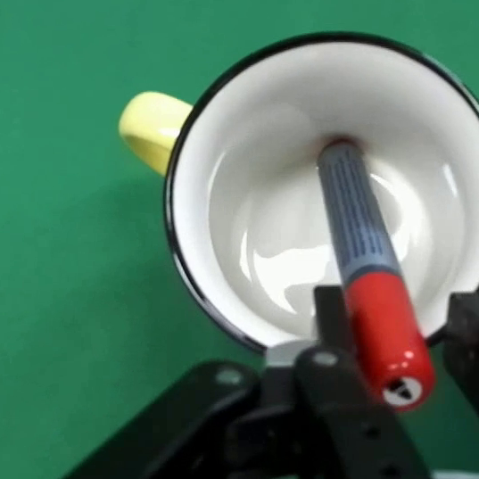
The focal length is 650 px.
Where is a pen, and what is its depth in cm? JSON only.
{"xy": [369, 258], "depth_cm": 17.1}
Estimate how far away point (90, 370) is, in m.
0.258
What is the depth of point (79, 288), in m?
0.264
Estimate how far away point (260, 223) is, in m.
0.218
